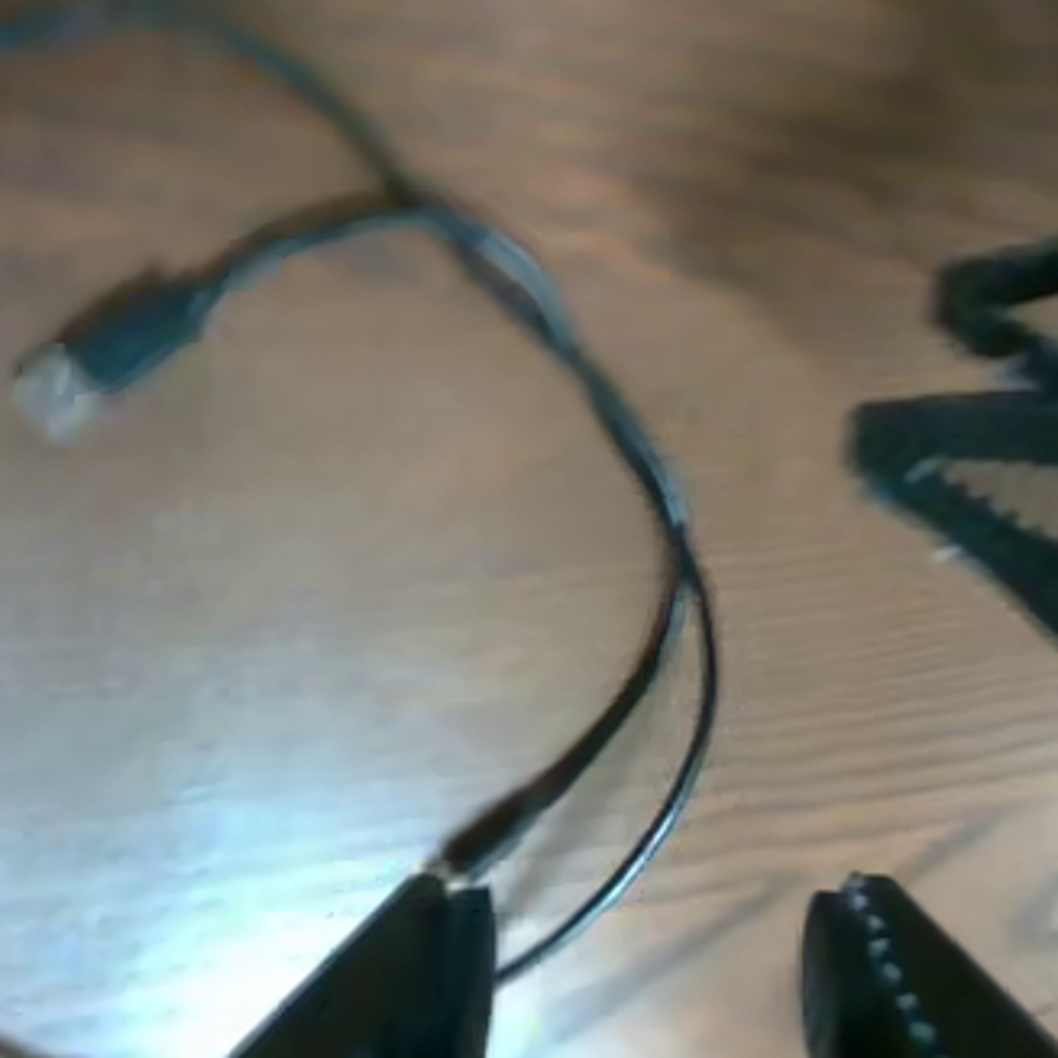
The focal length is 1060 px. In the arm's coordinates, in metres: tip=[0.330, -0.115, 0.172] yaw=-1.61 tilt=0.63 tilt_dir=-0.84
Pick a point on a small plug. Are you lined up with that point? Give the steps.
Small plug: pixel (143, 321)
Where the gripper would land if lowered straight down: (299, 676)
Error right in the picture: about -0.034 m
Error up in the picture: about 0.082 m
Picture right, in the arm's axes = (cos(yaw), sin(yaw)) = (cos(-1.61), sin(-1.61)) = (-0.039, -0.999)
Picture up, in the arm's axes = (-sin(yaw), cos(yaw)) = (0.999, -0.039)
Move = error right * picture right + error up * picture up = -0.034 * (-0.039, -0.999) + 0.082 * (0.999, -0.039) = (0.083, 0.031) m
Target = tip + move = (0.330, -0.115) + (0.083, 0.031) = (0.413, -0.084) m
Length of the move = sqrt(0.083^2 + 0.031^2) = 0.089 m
Lined up (within 0.02 m)? 0.089 >= 0.02, so no
